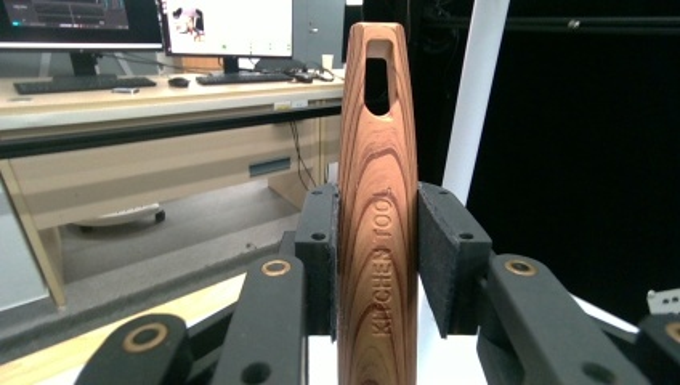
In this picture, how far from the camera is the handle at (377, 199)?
Estimated at 0.097 m.
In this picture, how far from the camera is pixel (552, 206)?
Estimated at 1.175 m.
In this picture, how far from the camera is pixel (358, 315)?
Estimated at 0.095 m.
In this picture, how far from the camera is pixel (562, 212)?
Estimated at 1.152 m.
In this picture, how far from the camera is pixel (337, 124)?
Estimated at 1.754 m.
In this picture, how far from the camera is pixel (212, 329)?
Estimated at 0.066 m.
